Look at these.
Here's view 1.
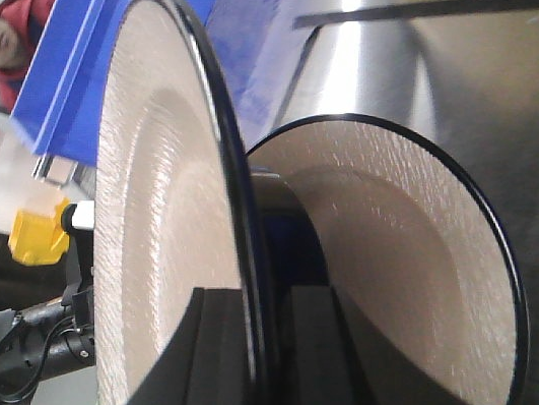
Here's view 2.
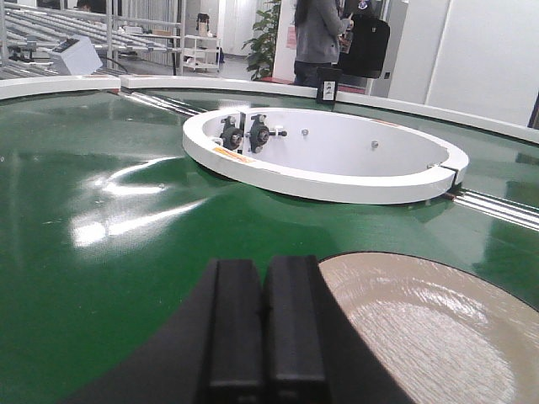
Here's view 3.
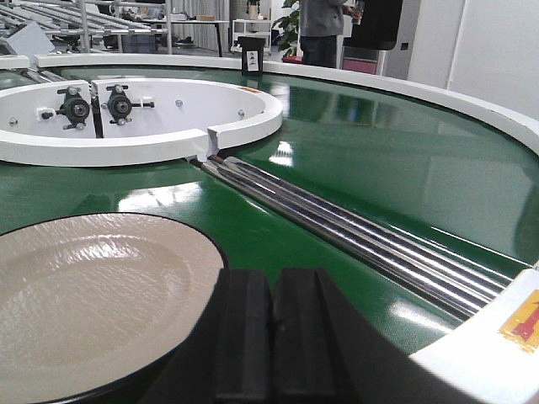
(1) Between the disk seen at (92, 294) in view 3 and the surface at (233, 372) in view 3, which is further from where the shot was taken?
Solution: disk seen at (92, 294) in view 3
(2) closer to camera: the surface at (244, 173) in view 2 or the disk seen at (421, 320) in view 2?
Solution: disk seen at (421, 320) in view 2
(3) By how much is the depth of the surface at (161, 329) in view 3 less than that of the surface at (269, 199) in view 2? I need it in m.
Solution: 0.319
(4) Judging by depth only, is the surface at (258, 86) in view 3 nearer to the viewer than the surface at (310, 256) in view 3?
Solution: no
